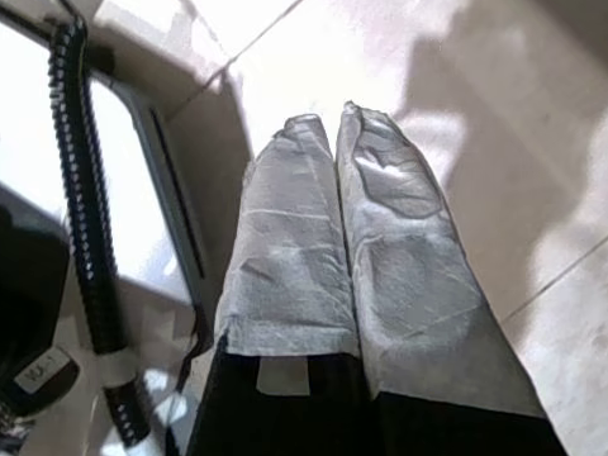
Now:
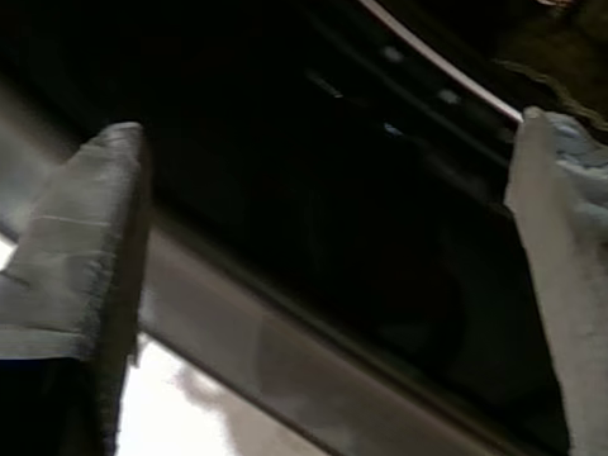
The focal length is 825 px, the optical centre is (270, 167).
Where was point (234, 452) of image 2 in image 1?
[454, 18]
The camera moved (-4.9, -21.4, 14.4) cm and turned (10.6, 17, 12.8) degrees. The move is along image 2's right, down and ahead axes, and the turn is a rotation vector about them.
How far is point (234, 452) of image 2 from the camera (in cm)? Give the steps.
Match in image 1: (454, 18)
Lens distortion: small
Corrected for the turn = (454, 18) rotated by (-10.6, -17, -12.8) degrees = (187, 165)
Shift in y = 165 - 452 = -287 px
Pixels from centre = 165 - 167 = -2 px
Depth = (focal length × move down - pixels from centre × move ahead) / shift = (825 × (-21.4) - (-2) × 14.4) / (-287) = (-17655 - (-28.8)) / (-287) = -17626.2 / (-287) = 61.4 cm
